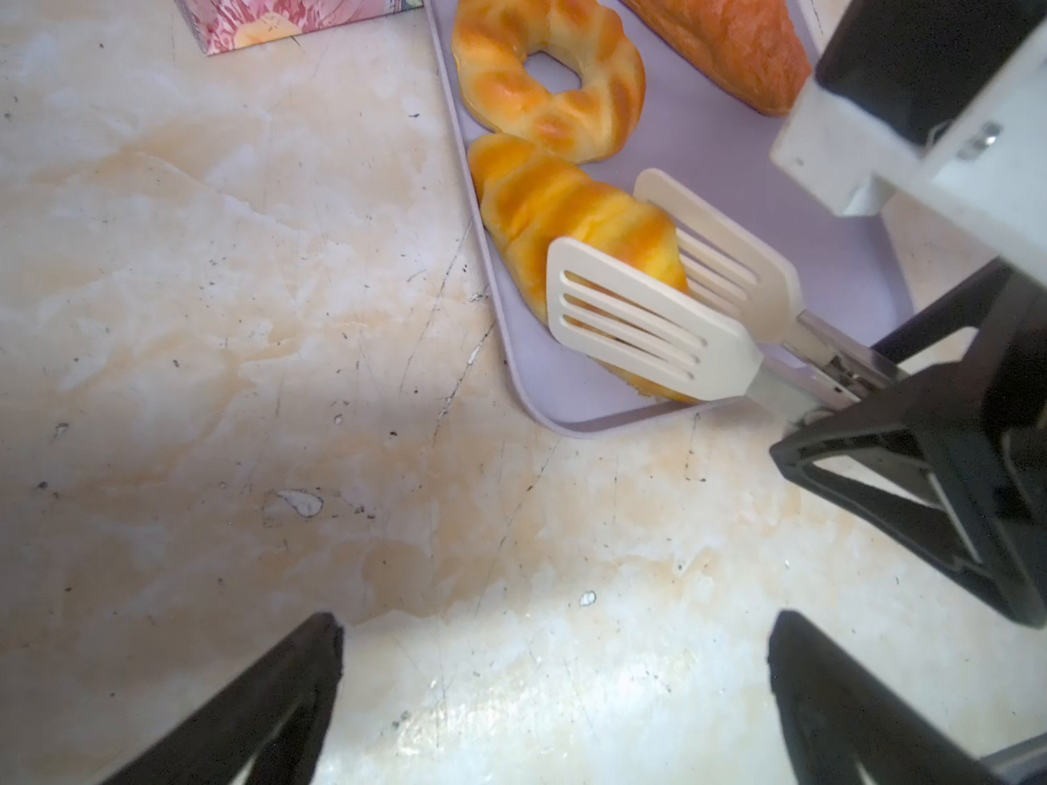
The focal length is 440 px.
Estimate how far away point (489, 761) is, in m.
0.174
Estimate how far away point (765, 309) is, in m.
0.181
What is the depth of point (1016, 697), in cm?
25.5
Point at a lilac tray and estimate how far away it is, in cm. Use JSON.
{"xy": [703, 137], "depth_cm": 27.5}
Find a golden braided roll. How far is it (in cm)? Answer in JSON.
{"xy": [581, 123], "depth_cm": 22.0}
